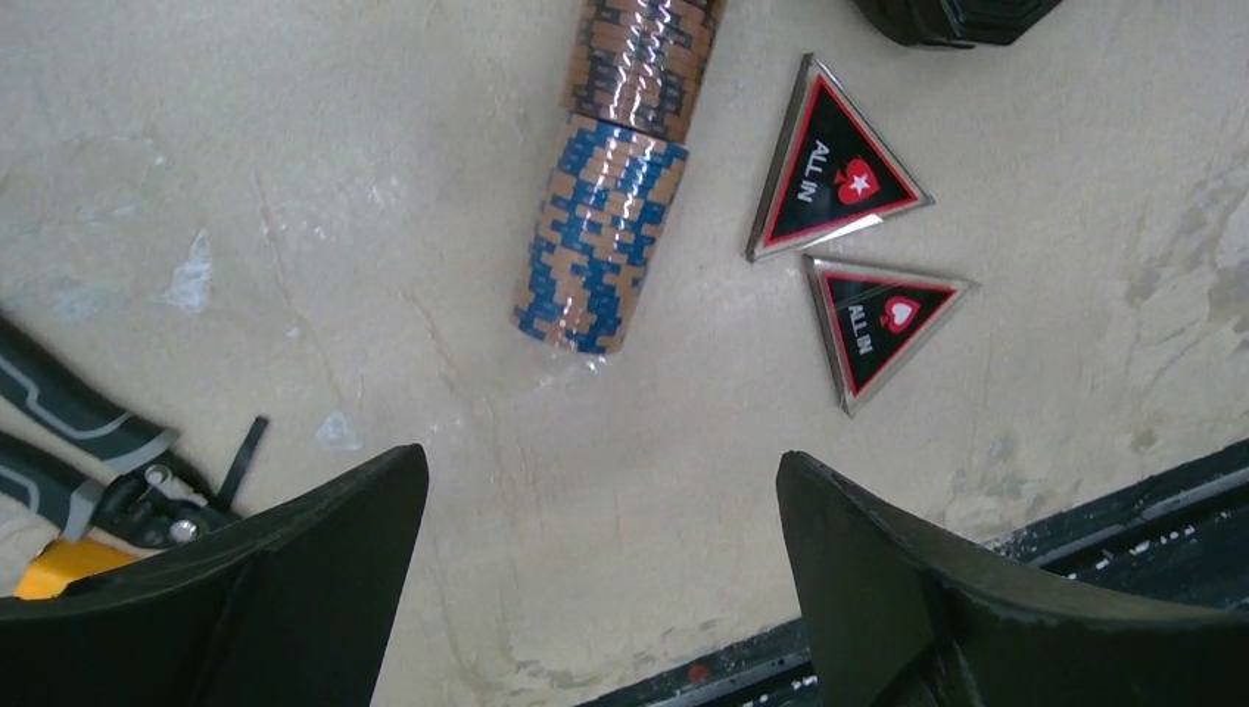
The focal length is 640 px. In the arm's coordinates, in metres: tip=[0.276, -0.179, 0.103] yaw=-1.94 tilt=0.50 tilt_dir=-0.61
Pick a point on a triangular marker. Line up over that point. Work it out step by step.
Triangular marker: pixel (843, 184)
Where the gripper would land: (579, 334)
Offset right in the picture: about 0.093 m
Offset up in the picture: about 0.054 m
Picture right, in the arm's axes = (cos(yaw), sin(yaw)) = (cos(-1.94), sin(-1.94)) = (-0.361, -0.933)
Picture up, in the arm's axes = (-sin(yaw), cos(yaw)) = (0.933, -0.361)
Move = offset right * picture right + offset up * picture up = 0.093 * (-0.361, -0.933) + 0.054 * (0.933, -0.361) = (0.017, -0.106) m
Goal = tip + move = (0.276, -0.179) + (0.017, -0.106) = (0.293, -0.285) m
Distance to move = sqrt(0.017^2 + (-0.106)^2) = 0.107 m
Lined up before moving (within 0.02 m)? 0.107 >= 0.02, so no
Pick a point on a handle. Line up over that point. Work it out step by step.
Handle: pixel (49, 394)
Where the gripper would land: (579, 334)
Offset right in the picture: about -0.176 m
Offset up in the picture: about -0.010 m
Picture right, in the arm's axes = (cos(yaw), sin(yaw)) = (cos(-1.94), sin(-1.94)) = (-0.361, -0.933)
Picture up, in the arm's axes = (-sin(yaw), cos(yaw)) = (0.933, -0.361)
Move = offset right * picture right + offset up * picture up = -0.176 * (-0.361, -0.933) + (-0.010) * (0.933, -0.361) = (0.054, 0.168) m
Goal = tip + move = (0.276, -0.179) + (0.054, 0.168) = (0.330, -0.011) m
Distance to move = sqrt(0.054^2 + 0.168^2) = 0.176 m
Lined up before moving (within 0.02 m)? 0.176 >= 0.02, so no
